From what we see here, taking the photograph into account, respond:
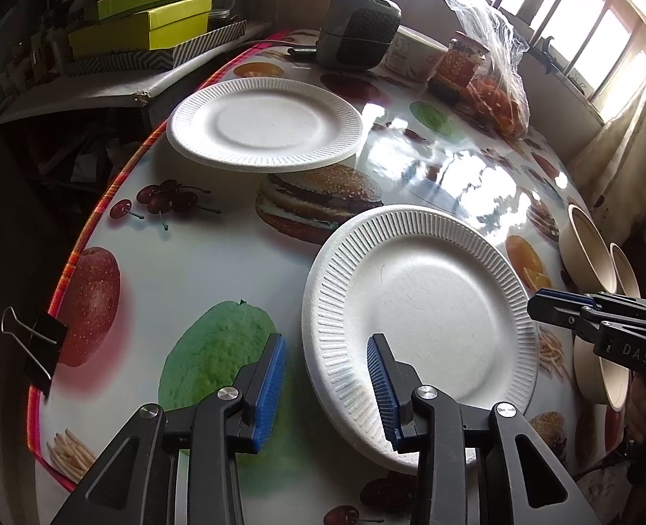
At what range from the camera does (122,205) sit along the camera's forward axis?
152mm

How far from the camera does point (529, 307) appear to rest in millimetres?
153

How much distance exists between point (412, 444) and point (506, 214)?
0.277m

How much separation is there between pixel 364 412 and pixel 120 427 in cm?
12.9

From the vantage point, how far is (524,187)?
300 mm

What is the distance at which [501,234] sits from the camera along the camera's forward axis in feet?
0.743

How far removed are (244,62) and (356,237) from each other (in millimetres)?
317

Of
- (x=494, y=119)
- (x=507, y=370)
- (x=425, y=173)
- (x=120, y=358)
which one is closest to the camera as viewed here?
(x=120, y=358)

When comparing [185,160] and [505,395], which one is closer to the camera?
[505,395]

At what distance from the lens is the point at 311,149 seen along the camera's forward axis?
19.6 centimetres

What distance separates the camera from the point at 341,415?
0.105 metres

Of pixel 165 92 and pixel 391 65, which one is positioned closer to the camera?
pixel 165 92

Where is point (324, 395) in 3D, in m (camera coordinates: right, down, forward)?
(0.001, 0.059, 0.110)

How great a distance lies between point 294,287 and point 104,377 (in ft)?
0.414

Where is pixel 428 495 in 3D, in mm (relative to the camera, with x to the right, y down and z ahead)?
(22, 49, 38)

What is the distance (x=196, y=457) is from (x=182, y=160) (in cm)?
20.1

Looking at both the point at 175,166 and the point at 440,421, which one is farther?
the point at 175,166

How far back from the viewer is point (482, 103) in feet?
1.190

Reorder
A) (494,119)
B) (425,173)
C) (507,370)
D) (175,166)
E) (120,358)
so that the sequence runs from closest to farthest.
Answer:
(120,358) → (507,370) → (175,166) → (425,173) → (494,119)

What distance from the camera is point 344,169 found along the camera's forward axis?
21.1 centimetres

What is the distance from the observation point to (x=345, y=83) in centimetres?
30.3

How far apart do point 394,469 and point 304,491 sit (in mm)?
47

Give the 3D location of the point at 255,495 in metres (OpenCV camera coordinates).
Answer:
(-0.034, 0.115, 0.094)
